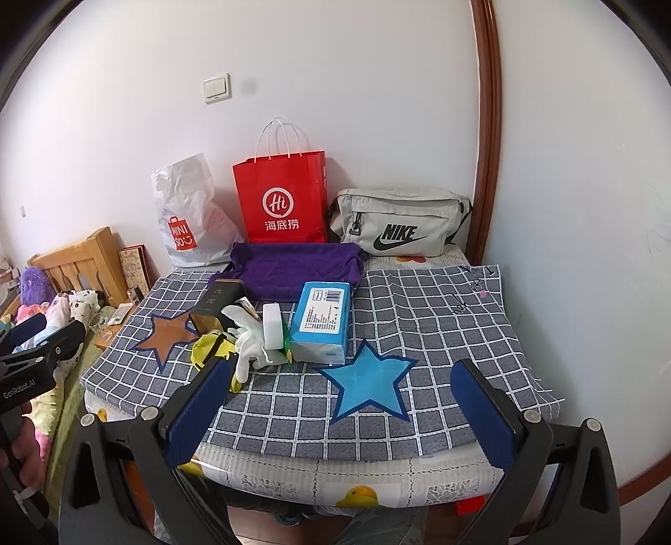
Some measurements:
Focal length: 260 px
The span of the blue tissue pack from edge to edge is 0.10m.
